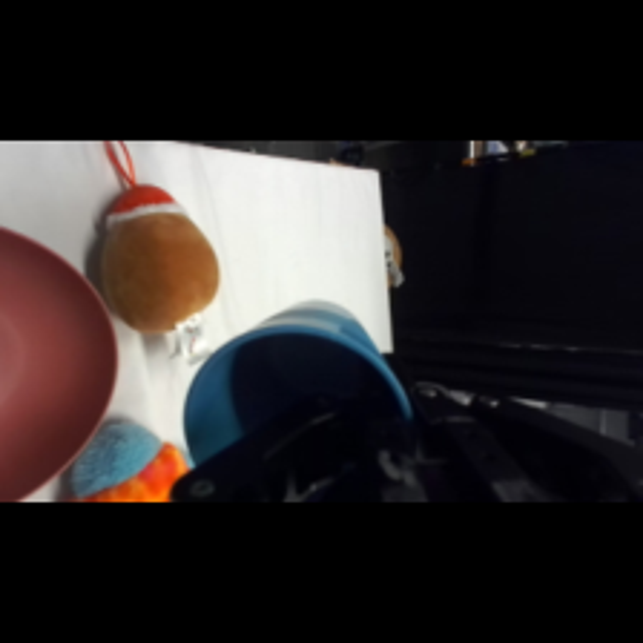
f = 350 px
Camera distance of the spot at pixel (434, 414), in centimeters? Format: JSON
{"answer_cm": 10.4}
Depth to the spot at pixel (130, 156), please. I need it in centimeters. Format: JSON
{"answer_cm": 30.9}
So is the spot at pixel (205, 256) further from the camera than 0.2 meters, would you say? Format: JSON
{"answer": true}
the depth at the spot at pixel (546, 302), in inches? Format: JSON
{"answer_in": 64.9}
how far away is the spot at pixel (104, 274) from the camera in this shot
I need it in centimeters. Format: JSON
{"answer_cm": 26.9}
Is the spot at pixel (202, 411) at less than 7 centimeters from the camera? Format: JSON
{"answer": false}
